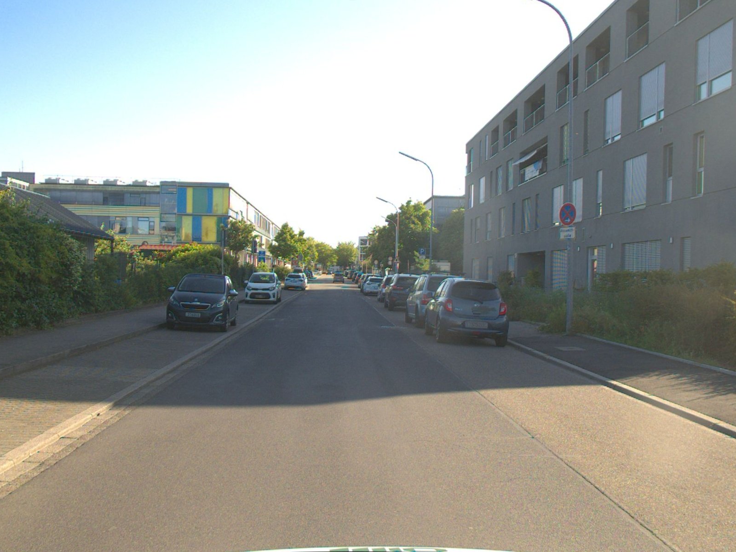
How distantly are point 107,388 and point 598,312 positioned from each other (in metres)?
14.0

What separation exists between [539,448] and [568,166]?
41221mm

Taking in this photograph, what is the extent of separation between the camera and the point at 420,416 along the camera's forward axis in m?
8.17

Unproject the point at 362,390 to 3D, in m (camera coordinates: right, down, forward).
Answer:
(-0.08, 1.46, 9.92)

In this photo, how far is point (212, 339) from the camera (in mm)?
17054

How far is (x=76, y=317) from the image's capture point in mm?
18485

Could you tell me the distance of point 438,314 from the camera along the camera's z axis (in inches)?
710

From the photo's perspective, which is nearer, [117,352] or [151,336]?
[117,352]

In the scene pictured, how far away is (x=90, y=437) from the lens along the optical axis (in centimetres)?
679

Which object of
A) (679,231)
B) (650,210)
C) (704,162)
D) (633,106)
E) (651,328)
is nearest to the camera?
(651,328)

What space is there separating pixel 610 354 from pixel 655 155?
21.5m

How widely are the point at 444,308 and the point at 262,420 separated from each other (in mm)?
10285

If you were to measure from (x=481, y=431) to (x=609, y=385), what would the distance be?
4969 millimetres

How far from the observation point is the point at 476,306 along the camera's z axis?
17452 millimetres

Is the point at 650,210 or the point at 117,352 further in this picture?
the point at 650,210

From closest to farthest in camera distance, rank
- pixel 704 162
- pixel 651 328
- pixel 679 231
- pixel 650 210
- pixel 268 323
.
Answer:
pixel 651 328 < pixel 268 323 < pixel 704 162 < pixel 679 231 < pixel 650 210

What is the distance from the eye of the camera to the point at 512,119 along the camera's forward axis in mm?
63351

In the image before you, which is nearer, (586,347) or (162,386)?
(162,386)

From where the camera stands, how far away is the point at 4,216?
592 inches

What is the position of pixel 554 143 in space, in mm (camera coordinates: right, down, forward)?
(12300, -8299, 49190)

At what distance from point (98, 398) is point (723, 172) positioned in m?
25.9

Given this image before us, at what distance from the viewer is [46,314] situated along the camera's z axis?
53.3 feet

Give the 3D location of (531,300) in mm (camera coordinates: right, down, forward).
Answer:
(5746, 802, 26222)
